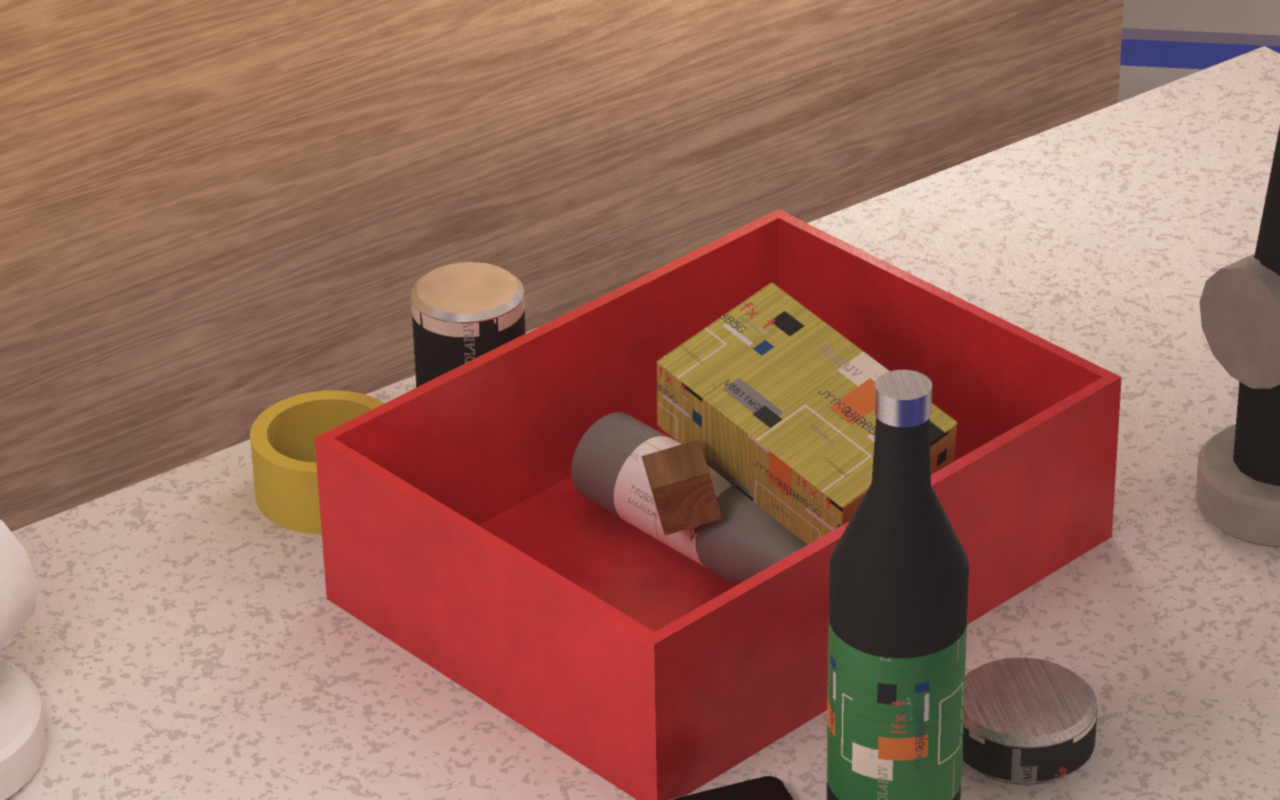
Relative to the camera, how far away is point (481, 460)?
7.835ft

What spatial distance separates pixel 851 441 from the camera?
2.275m

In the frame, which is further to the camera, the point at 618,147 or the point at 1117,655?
the point at 618,147

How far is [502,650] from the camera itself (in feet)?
7.279

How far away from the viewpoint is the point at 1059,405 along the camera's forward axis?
2301 mm

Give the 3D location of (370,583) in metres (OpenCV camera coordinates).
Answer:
(-0.165, 0.112, 2.302)

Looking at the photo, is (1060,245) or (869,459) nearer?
(869,459)

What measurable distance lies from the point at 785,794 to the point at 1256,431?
0.420 m

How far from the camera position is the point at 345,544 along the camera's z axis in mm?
2306

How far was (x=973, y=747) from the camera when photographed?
7.142 ft

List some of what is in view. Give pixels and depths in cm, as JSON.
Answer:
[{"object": "bottle", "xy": [897, 620], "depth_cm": 201.9}, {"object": "cube", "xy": [682, 487], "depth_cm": 228.9}]

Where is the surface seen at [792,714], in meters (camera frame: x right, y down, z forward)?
(0.090, 0.186, 2.219)

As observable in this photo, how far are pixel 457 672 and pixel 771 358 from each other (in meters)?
0.275

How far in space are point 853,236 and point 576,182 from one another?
232 millimetres

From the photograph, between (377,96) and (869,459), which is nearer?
(869,459)

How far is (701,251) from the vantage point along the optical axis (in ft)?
8.098

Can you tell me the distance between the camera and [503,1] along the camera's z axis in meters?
2.707

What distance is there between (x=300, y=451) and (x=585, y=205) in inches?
17.76
